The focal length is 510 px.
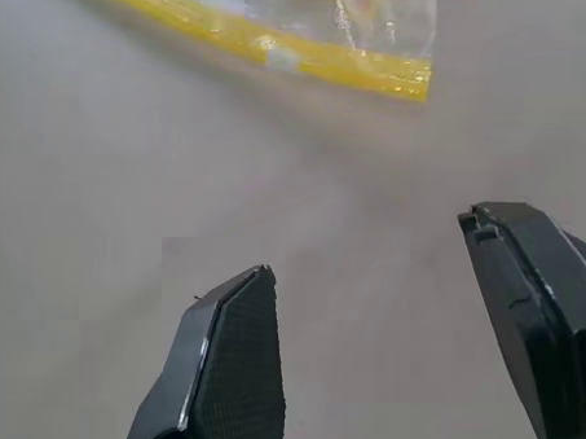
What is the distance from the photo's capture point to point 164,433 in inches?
2.49

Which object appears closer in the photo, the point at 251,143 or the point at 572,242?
the point at 572,242

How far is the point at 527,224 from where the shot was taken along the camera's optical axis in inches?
2.86

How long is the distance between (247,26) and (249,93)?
3.1 centimetres

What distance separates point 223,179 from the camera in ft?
0.537

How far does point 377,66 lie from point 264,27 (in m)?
0.045

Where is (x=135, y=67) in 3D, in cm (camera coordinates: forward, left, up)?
(18.0, 5.5, 5.3)

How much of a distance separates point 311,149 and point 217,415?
113mm

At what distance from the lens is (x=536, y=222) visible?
73 millimetres

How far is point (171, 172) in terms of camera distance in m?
0.164

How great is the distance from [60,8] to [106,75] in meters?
0.037

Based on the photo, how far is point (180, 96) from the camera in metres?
0.176

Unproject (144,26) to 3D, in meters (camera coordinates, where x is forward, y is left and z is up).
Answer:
(0.190, 0.055, 0.071)

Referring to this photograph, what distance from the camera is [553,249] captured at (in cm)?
6.7

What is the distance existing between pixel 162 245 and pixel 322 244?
0.048 metres

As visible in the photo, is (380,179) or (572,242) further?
(380,179)

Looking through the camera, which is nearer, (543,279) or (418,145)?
(543,279)

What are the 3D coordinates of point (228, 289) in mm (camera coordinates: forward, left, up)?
(89, 11, -12)

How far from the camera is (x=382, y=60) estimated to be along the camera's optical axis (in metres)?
0.186

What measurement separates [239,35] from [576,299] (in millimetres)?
160

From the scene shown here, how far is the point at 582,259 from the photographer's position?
0.212ft
